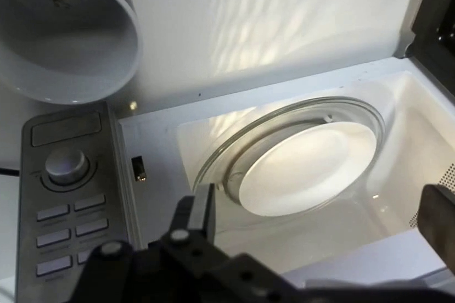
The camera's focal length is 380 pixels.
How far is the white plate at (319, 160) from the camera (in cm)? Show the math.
Physical size ≈ 18.8 cm
Edges: (240, 202), (375, 135)
Apparent size = √((375 − 240)² + (202 − 135)²) = 151 px
Depth = focal length × physical size ÷ apparent size = 380 × 18.8 ÷ 151 = 47.3 cm
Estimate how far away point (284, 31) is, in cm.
38.5
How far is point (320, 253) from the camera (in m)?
0.59
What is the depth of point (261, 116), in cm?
40.6
